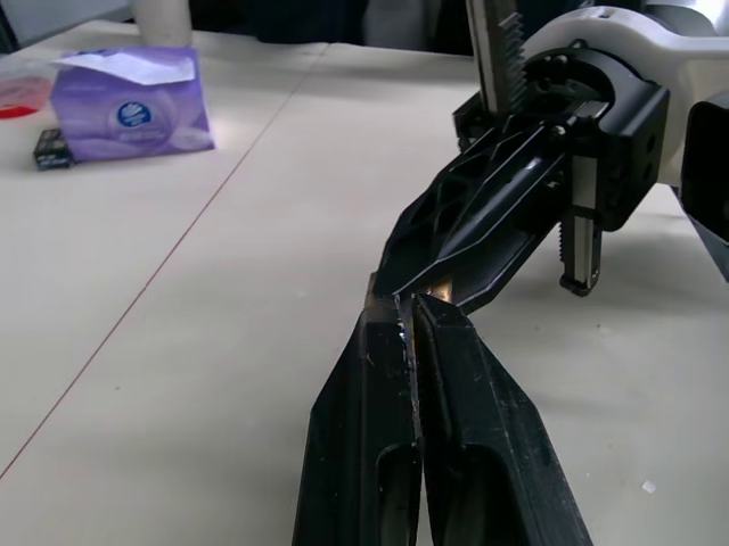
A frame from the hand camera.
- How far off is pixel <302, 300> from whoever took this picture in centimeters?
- ~27.3 cm
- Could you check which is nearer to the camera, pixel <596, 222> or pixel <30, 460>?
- Pixel <596, 222>
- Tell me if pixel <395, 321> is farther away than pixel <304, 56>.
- No
